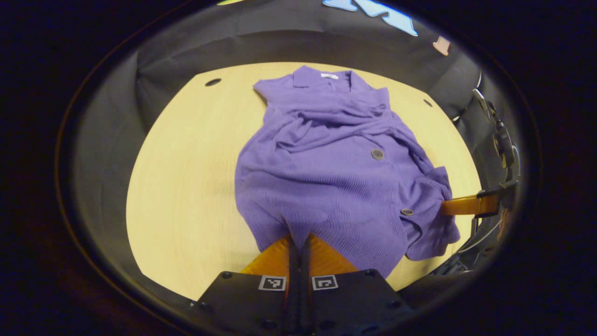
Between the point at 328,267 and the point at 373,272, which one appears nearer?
the point at 373,272

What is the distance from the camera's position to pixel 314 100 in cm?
26.0

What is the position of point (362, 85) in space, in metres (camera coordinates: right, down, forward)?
(0.199, -0.303, 0.359)

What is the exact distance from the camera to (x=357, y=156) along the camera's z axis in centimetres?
24.6

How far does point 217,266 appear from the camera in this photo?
0.496ft

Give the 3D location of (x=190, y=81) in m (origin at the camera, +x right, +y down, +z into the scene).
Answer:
(-0.467, -0.436, 0.394)

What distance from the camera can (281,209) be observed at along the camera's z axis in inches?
7.28

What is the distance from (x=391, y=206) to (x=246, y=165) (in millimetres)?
238

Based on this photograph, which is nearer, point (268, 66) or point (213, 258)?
point (213, 258)

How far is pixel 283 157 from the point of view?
0.228 metres

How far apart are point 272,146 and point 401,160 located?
9.86 inches

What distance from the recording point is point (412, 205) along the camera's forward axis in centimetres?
20.0

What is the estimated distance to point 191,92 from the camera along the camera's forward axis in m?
0.356

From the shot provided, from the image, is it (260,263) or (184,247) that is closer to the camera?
(260,263)

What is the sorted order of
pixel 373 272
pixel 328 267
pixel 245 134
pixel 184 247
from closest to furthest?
pixel 373 272
pixel 328 267
pixel 184 247
pixel 245 134

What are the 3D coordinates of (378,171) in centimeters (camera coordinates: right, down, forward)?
(13.7, 0.1, 22.7)

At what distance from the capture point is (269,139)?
0.231 metres

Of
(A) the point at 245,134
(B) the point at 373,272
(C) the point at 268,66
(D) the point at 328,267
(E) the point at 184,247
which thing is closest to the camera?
(B) the point at 373,272

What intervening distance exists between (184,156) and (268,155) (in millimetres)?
184

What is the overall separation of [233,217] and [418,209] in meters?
0.304

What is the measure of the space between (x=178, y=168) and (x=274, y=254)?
0.848ft

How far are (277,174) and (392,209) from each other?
0.188 metres

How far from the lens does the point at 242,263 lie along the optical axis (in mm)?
159
